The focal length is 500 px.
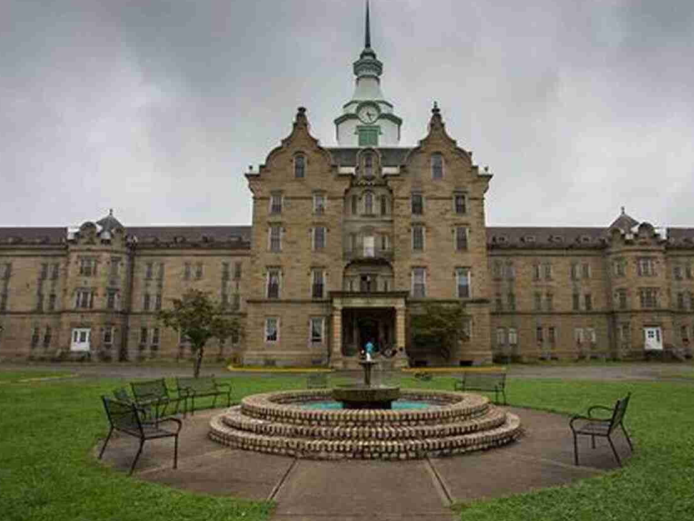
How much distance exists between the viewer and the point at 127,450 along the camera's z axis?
9.52 metres

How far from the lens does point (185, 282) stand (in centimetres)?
6145

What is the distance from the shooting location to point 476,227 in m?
44.0

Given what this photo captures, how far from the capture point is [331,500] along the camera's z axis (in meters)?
6.54

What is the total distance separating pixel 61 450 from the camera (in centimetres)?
919

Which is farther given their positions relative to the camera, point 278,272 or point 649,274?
point 649,274

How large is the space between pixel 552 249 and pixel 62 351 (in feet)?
188

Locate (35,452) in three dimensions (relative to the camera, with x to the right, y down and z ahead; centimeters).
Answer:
(-550, 340, 907)

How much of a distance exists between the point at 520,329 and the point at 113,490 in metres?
56.1

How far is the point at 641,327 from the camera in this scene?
53332mm

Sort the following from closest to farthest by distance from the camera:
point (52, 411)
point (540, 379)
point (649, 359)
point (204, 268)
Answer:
point (52, 411), point (540, 379), point (649, 359), point (204, 268)

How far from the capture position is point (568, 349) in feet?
185

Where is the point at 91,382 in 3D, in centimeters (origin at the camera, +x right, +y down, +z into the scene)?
(-1285, 613, 2568)

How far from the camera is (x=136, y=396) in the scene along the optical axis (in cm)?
1241

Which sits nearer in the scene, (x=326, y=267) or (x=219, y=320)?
(x=219, y=320)

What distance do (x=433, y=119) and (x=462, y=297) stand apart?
16665 mm

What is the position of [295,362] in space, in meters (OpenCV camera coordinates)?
(-4.26, 8.55, 41.88)

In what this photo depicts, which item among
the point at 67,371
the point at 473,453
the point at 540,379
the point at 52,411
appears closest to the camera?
the point at 473,453

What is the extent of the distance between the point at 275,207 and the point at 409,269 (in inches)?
524

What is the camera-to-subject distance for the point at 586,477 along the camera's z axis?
293 inches

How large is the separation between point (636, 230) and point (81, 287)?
208ft

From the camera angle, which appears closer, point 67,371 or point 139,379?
point 139,379

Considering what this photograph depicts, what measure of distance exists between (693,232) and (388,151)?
44675 millimetres
